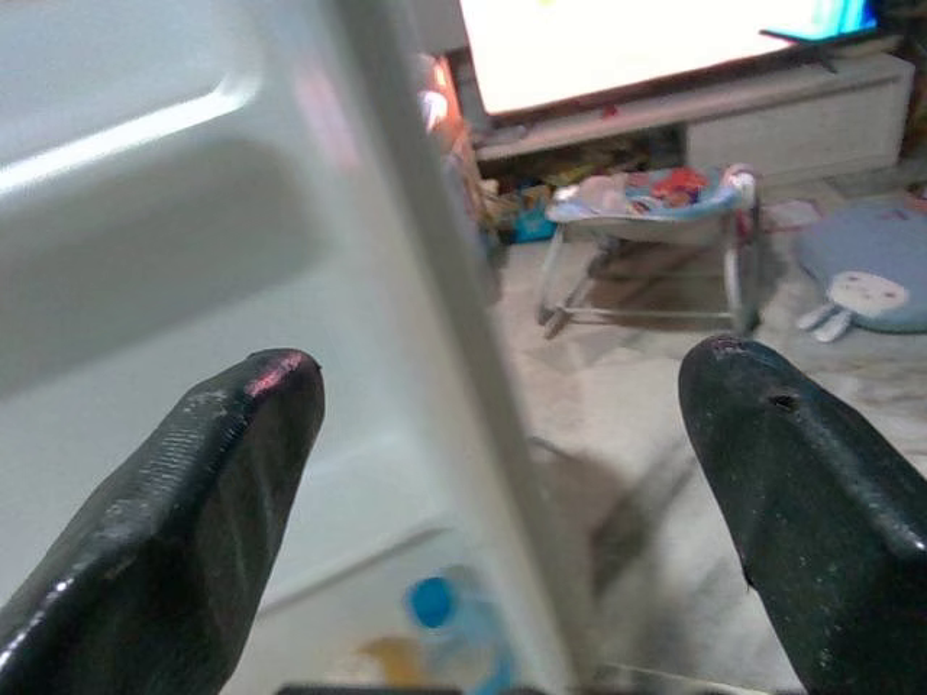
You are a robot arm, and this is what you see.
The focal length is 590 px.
The width of the blue cap is 2.9 cm.
The distance between the camera and the blue cap comes out to 37.2 cm.
